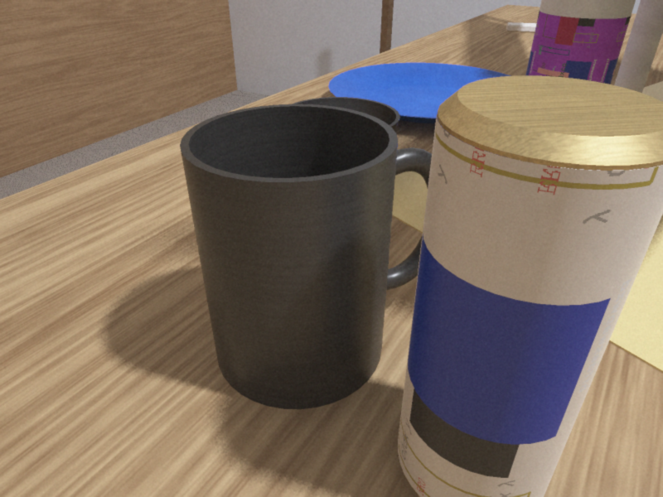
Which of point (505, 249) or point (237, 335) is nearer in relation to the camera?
point (505, 249)

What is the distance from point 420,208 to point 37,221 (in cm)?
26.2

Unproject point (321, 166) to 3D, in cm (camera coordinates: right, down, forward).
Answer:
(-0.4, -3.7, 22.3)

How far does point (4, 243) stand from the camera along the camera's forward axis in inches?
12.19

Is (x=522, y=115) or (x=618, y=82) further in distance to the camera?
(x=618, y=82)

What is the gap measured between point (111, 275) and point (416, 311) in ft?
0.67

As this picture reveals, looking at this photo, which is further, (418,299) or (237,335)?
(237,335)

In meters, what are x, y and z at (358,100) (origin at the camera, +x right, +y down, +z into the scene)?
(0.025, -0.135, 0.448)

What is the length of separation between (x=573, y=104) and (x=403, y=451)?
4.86 inches

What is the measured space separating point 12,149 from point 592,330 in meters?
2.90

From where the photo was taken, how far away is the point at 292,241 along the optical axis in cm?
15.8

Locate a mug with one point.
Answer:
[297,245]

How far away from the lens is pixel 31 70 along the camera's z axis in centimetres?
242.1

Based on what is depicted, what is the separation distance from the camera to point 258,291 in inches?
6.72

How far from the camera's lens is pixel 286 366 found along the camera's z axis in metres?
0.19

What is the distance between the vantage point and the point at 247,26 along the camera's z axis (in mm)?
3443

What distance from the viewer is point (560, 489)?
174 millimetres

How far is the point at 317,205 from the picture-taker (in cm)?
15.2
